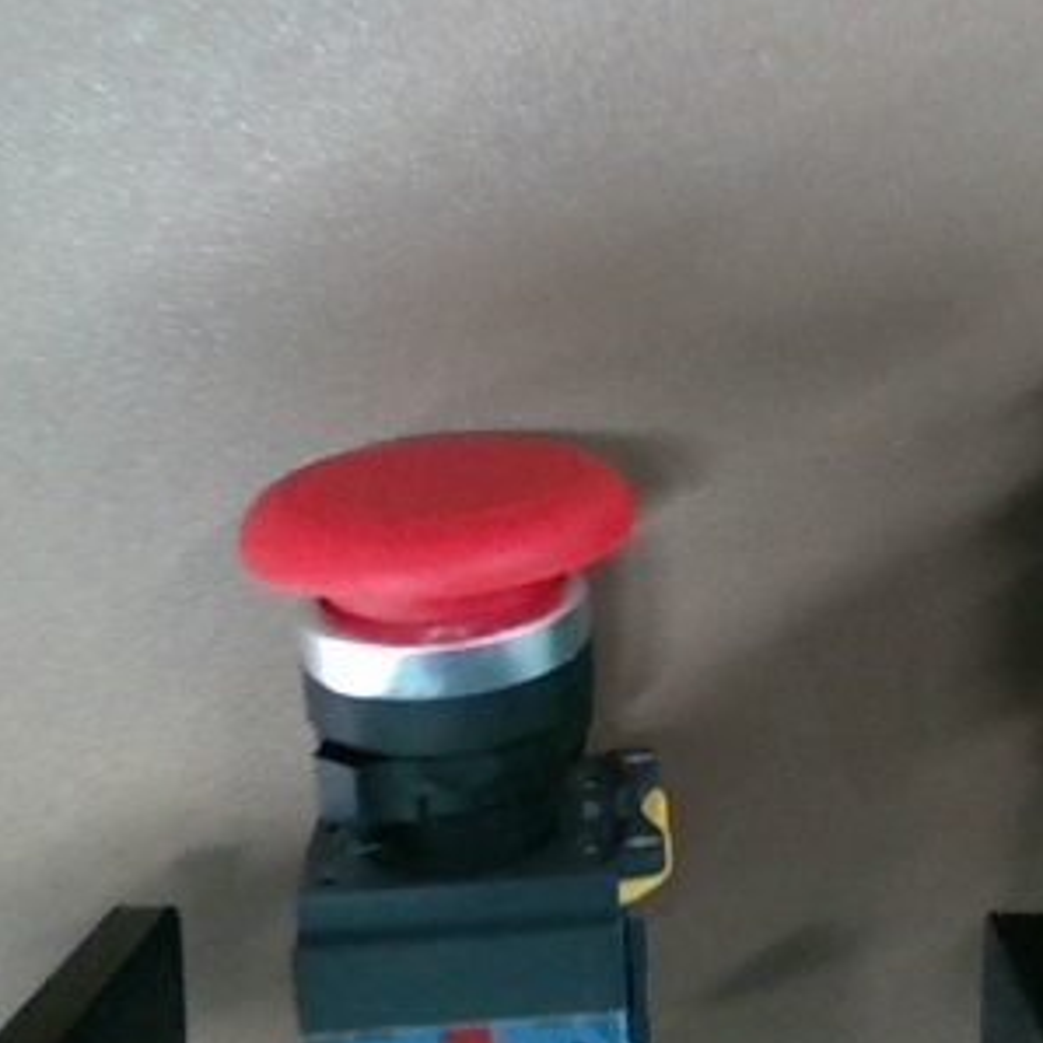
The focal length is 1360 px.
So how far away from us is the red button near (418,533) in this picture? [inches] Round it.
Roughly 5 in from the viewpoint.
